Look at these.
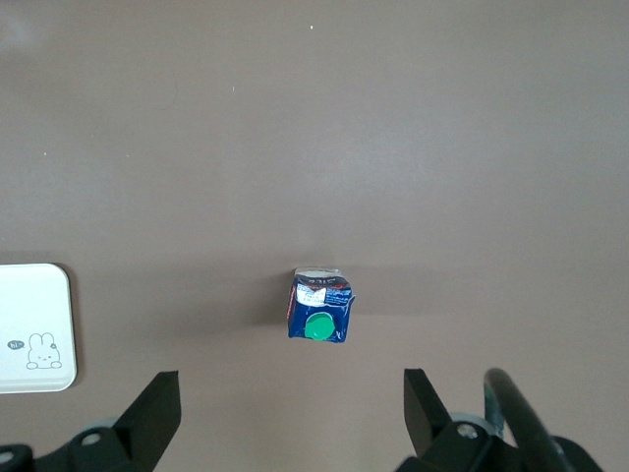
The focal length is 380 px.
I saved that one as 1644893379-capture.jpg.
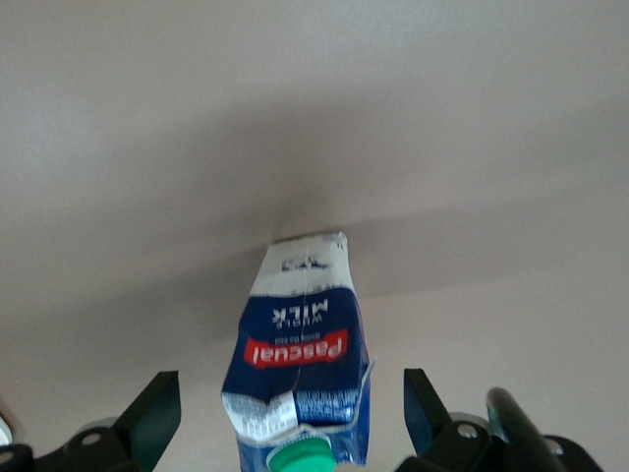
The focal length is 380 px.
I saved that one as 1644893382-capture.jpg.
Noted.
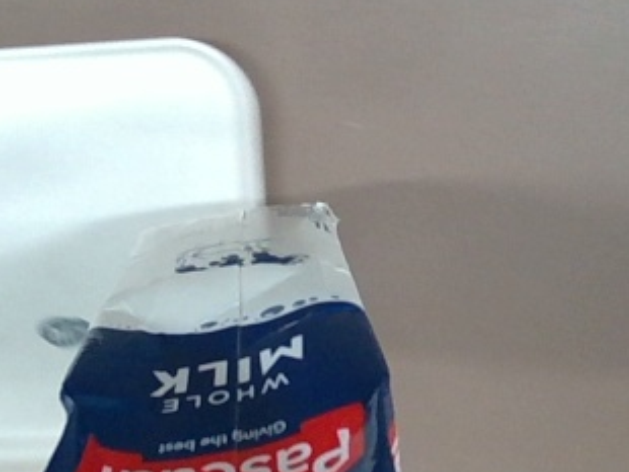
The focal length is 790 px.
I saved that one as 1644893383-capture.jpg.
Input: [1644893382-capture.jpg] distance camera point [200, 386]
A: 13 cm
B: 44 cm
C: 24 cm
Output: B
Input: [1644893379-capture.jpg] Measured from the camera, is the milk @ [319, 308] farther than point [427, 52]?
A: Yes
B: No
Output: B
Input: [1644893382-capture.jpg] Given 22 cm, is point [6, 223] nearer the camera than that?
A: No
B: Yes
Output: A
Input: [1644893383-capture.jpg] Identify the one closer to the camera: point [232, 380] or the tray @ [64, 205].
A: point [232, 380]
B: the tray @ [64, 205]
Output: A
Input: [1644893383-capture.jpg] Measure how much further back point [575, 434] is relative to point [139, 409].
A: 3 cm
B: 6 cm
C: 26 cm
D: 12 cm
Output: C
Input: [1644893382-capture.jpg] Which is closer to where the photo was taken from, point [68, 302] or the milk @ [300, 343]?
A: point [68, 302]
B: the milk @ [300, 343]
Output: B
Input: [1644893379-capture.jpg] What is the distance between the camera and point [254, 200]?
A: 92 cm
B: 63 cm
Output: B
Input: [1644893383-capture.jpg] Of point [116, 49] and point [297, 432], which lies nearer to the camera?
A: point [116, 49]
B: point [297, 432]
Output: B
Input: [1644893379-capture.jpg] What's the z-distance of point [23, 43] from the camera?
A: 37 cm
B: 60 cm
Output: B
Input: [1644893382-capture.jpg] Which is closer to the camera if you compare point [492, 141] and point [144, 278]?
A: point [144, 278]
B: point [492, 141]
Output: B
